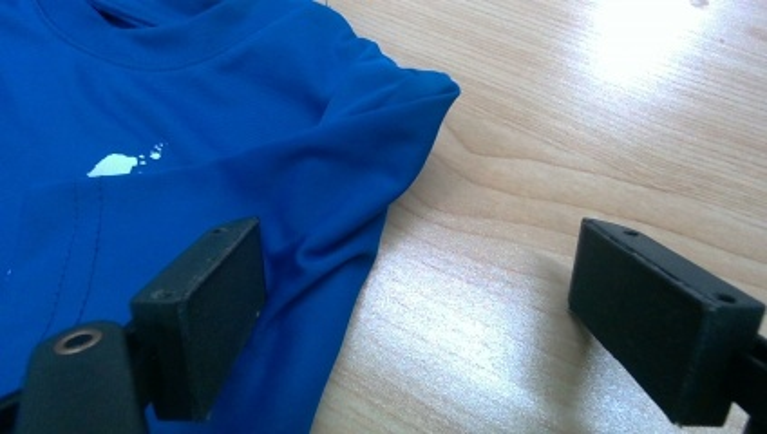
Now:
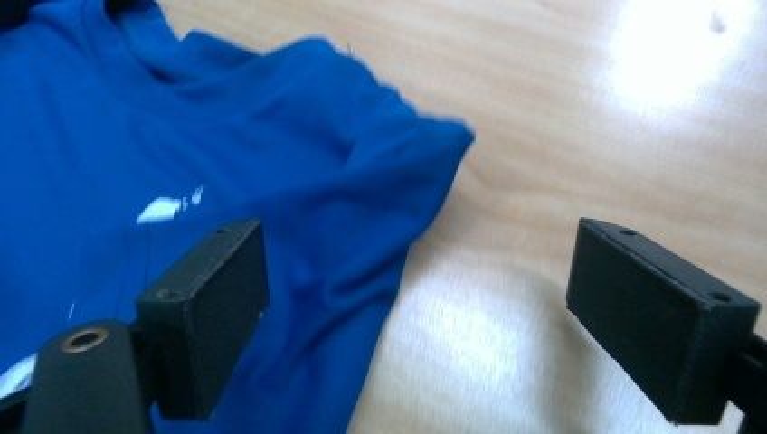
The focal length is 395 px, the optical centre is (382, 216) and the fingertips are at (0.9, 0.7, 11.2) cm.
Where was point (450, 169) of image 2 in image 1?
[432, 128]
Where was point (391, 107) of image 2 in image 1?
[370, 61]
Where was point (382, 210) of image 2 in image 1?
[358, 170]
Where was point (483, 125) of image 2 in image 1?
[465, 88]
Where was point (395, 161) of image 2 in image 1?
[373, 120]
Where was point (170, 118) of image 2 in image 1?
[125, 68]
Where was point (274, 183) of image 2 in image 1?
[241, 141]
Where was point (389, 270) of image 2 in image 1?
[366, 232]
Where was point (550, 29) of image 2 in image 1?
out of view
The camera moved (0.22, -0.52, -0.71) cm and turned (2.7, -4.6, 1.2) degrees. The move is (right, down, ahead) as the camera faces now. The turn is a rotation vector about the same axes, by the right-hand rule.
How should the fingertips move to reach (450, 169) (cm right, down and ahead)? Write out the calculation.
Same point in image 1: (432, 128)
Lens distortion: small
Corrected for the turn = (432, 128) rotated by (-2.7, 4.6, -1.2) degrees = (462, 145)
Disparity in y = 145 - 169 = -24 px
Pixels from centre = 145 - 216 = -71 px
Depth = (focal length * move down - pixels from centre * move ahead) / disparity = (395 * (-0.52) - (-71) * (-0.71)) / (-24) = (-205.4 - 50.41) / (-24) = -255.81 / (-24) = 10.7 cm
Right of the camera = (x - centre x) * depth / focal length = (450 - 382) * 10.7 / 395 = 1.8 cm
Down from the camera = (y - centre y) * depth / focal length = (169 - 216) * 10.7 / 395 = -1.3 cm
From the fingertips = (right, down, depth) - fingertips = (1.8, -1.3, 10.7) - (0.9, 0.7, 11.2) = (0.9, -2.0, -0.5) cm
Is that point where the fingertips would close? no
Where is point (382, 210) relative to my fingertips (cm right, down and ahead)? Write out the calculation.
Same point in image 1: (358, 170)
Lens distortion: small
Corrected for the turn = (358, 170) rotated by (-2.7, 4.6, -1.2) degrees = (389, 189)
Disparity in y = 189 - 210 = -21 px
Pixels from centre = 189 - 216 = -27 px
Depth = (focal length * move down - pixels from centre * move ahead) / disparity = (395 * (-0.52) - (-27) * (-0.71)) / (-21) = (-205.4 - 19.17) / (-21) = -224.57 / (-21) = 10.7 cm
Right of the camera = (x - centre x) * depth / focal length = (382 - 382) * 10.7 / 395 = 0.0 cm
Down from the camera = (y - centre y) * depth / focal length = (210 - 216) * 10.7 / 395 = -0.2 cm
From the fingertips = (right, down, depth) - fingertips = (0.0, -0.2, 10.7) - (0.9, 0.7, 11.2) = (-0.9, -0.9, -0.5) cm
Is that point where the fingertips would close? yes
